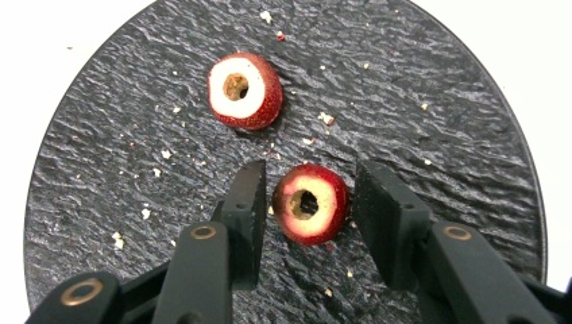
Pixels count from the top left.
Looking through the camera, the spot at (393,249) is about 7.2 cm away.
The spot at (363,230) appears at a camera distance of 9.0 cm.
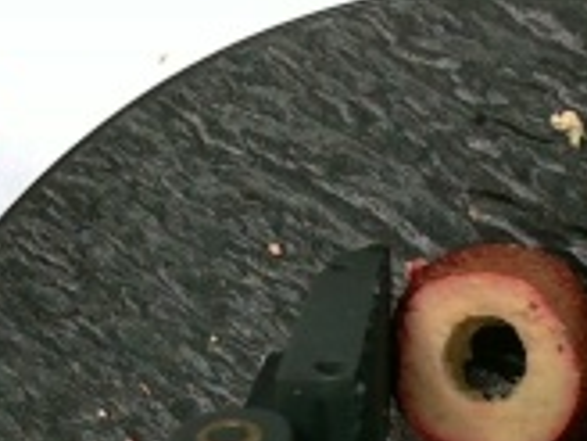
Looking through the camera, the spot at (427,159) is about 11.9 cm away.
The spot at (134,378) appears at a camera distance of 13.6 cm.
